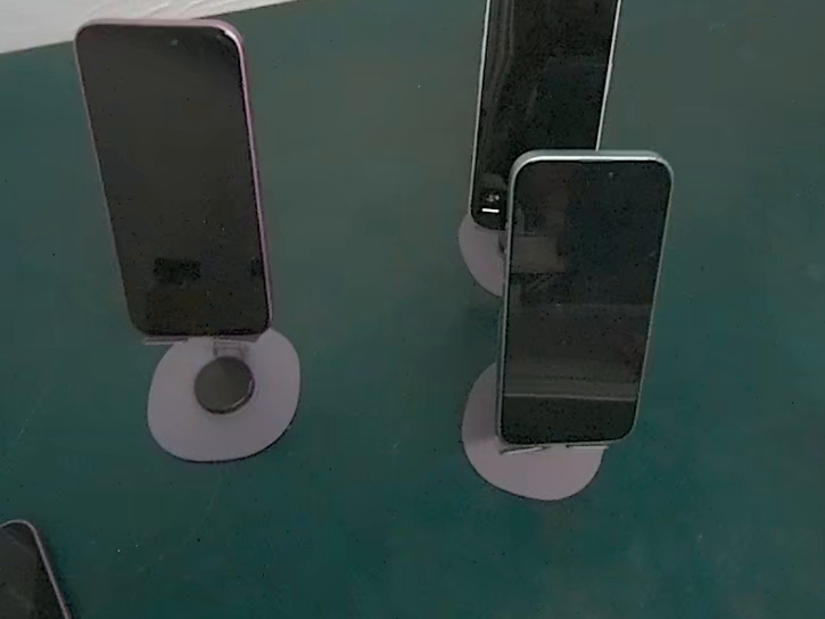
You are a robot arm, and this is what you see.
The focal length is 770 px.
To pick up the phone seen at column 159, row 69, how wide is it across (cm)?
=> approx. 6.9 cm
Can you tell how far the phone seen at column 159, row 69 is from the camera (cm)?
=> approx. 33.2 cm
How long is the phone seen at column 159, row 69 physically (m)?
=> approx. 0.141 m
